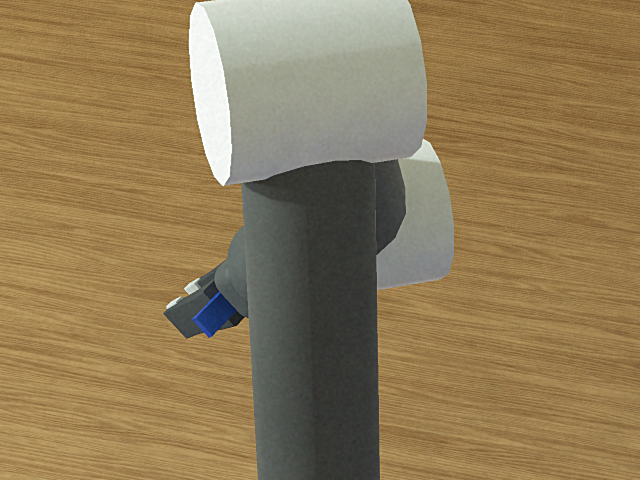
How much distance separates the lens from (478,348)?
233.8 centimetres

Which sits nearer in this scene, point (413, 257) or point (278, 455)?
point (278, 455)

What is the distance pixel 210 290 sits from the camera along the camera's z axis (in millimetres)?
1069

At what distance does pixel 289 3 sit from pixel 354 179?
8.0 centimetres

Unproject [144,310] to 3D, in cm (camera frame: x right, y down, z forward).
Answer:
(-23.3, 9.4, 237.5)

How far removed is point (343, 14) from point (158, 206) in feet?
5.980

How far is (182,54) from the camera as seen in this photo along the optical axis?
2.838 metres

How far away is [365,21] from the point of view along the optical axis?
73.7 cm

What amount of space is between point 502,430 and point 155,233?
58.6 cm

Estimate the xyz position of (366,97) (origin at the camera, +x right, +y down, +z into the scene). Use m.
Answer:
(0.019, -0.059, 0.734)

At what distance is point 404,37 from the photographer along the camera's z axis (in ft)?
2.418

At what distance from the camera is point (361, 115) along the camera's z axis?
2.418 feet

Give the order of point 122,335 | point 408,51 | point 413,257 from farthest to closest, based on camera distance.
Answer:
point 122,335, point 413,257, point 408,51

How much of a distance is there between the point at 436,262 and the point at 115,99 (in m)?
1.853

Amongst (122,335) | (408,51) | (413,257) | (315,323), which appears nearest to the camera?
(408,51)

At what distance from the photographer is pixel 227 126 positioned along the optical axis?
0.728 m

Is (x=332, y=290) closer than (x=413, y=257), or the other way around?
(x=332, y=290)

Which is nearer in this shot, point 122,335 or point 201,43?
point 201,43

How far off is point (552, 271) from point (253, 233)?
171.6cm

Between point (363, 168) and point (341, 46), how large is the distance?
61 mm

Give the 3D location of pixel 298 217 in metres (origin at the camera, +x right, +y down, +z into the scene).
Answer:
(-0.009, -0.010, 0.764)

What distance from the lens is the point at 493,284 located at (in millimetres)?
2436

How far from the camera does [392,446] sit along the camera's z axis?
7.215 ft
